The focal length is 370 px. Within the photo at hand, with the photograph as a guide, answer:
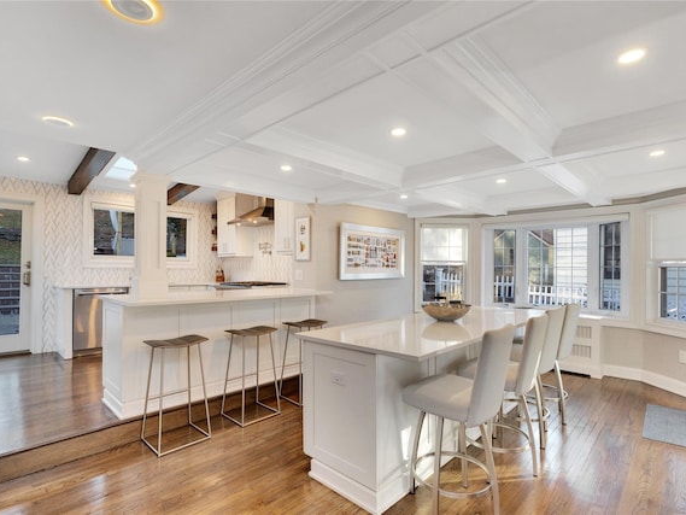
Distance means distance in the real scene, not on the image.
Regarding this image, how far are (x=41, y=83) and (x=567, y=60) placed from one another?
2.58m

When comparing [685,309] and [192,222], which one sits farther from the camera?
[192,222]

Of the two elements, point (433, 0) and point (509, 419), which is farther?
point (509, 419)

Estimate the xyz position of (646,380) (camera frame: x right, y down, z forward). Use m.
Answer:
(3.50, 1.42, 4.30)

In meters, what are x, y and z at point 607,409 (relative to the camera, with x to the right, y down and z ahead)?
(2.50, 1.44, 3.54)

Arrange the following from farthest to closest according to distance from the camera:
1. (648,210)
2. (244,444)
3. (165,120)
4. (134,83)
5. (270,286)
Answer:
(270,286)
(648,210)
(244,444)
(165,120)
(134,83)

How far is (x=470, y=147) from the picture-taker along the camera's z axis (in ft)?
9.74

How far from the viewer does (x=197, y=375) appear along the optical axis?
10.8ft

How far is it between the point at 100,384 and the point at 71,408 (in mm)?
656

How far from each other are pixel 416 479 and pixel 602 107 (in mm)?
2457

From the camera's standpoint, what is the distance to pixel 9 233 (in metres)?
4.79

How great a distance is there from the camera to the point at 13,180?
4.71 meters

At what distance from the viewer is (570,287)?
5102 millimetres

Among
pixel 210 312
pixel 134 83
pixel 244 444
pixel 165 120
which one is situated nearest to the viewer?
pixel 134 83

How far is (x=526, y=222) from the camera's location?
5.30 m

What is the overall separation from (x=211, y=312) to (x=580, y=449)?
318 centimetres

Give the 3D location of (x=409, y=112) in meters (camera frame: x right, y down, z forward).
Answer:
(0.41, -0.91, 2.33)

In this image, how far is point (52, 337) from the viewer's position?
16.3 ft

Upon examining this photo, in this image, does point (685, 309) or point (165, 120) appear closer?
point (165, 120)

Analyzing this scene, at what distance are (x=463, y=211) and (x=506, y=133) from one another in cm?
299

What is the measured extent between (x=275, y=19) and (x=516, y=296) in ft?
17.2

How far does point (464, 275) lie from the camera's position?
578cm

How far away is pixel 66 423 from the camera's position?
8.96 feet
